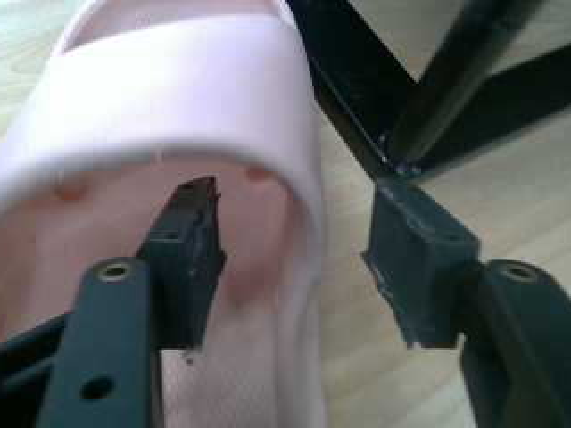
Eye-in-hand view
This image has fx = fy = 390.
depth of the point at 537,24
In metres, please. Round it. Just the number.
0.21

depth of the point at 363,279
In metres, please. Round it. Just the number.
0.15

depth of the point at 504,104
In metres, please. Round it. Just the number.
0.17

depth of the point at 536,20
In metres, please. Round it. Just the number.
0.21

